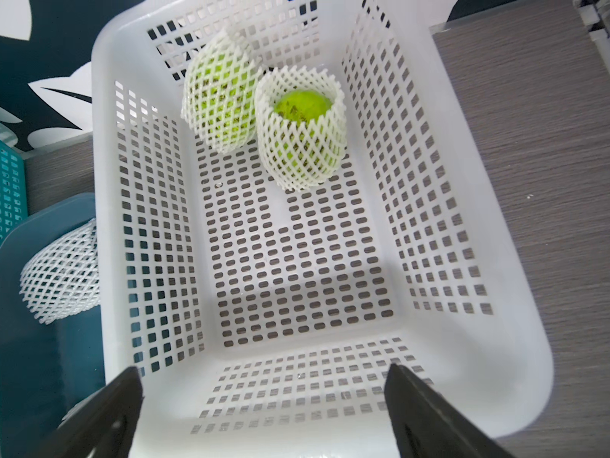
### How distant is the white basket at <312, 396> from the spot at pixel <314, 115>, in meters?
0.195 meters

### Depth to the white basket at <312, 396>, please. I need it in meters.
0.179 meters

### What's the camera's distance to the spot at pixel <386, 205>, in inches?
10.0 inches

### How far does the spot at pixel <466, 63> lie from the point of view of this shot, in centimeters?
29.5 centimeters

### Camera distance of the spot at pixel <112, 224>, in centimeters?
18.7 centimeters

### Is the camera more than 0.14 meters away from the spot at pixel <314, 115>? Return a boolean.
True

